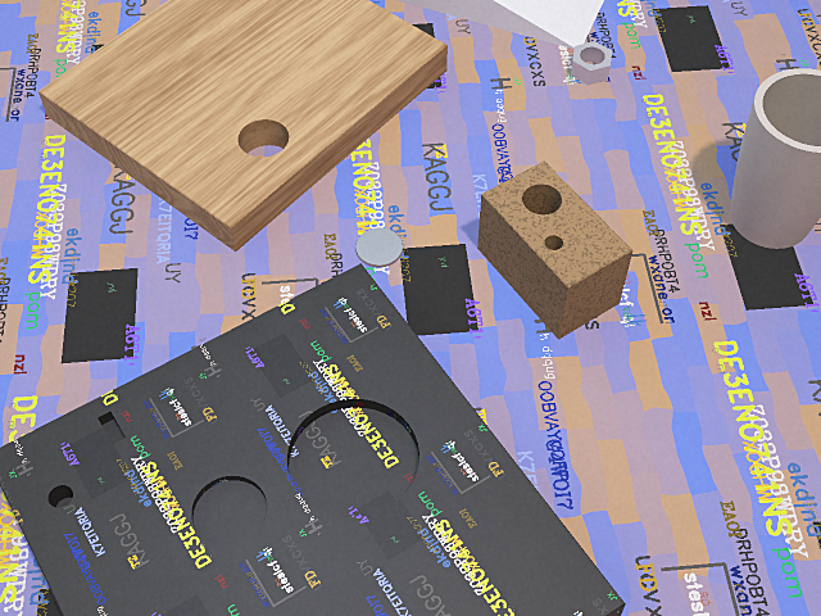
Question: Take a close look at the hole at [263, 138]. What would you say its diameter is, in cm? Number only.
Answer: 2.4

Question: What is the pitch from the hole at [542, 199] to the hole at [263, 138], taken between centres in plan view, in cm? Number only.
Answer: 13.8

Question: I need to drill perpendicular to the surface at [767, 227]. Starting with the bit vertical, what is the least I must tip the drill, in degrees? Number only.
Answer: 83

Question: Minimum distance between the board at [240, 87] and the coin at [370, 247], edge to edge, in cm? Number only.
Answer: 3.9

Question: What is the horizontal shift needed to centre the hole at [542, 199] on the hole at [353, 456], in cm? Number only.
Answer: 13.7

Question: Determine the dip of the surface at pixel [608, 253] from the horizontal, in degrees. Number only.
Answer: 1

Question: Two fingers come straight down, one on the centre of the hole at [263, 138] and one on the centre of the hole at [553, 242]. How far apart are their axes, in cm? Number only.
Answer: 15.2

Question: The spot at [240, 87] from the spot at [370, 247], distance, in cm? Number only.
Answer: 10.9

